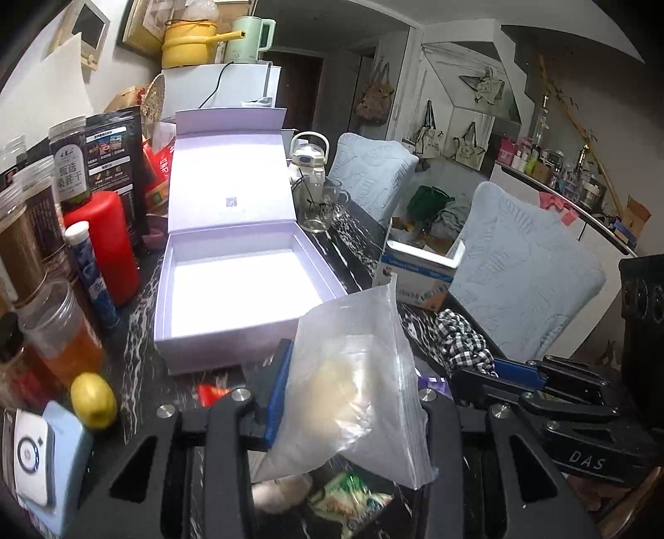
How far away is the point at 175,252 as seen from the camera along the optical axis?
363 mm

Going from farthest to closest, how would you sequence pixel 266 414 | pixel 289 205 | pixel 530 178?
pixel 530 178 > pixel 289 205 > pixel 266 414

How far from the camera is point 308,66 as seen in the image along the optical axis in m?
2.755

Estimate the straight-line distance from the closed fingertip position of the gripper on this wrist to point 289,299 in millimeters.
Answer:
235

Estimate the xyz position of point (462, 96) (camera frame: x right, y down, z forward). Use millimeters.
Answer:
(1248, -1731, 1693)

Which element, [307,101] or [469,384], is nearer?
[469,384]

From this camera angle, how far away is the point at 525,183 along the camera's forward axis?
1188 millimetres

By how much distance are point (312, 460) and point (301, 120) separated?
4.122m

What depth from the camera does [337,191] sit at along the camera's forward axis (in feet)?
1.647

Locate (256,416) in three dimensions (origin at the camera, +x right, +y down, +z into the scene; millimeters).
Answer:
(-24, 44, 71)

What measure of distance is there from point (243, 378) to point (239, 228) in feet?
0.810

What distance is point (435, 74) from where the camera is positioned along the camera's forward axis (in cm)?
150.1

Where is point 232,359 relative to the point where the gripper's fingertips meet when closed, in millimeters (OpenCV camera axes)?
(-106, 51, 121)

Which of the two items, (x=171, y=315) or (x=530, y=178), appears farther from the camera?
(x=530, y=178)

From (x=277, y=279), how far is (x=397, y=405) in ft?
1.105

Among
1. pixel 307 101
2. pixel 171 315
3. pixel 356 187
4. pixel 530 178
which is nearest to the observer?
pixel 171 315

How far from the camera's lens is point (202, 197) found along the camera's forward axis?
375 mm

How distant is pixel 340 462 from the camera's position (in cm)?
19.2

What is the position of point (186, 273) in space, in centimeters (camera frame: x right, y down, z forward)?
(-22.8, -1.1, 35.9)

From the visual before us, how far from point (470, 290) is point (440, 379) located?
45.9cm

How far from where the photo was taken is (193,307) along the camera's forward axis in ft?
1.015

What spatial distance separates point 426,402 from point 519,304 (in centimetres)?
60.1

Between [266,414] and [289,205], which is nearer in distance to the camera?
[266,414]

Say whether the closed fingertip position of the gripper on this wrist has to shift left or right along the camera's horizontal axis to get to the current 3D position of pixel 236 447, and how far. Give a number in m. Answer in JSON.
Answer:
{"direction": "left", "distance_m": 0.025}

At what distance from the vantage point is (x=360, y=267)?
46.0cm

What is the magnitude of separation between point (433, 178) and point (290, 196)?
7.146 feet

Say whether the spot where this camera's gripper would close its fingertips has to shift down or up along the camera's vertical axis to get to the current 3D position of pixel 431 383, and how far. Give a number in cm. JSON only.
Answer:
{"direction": "down", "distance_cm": 7.1}
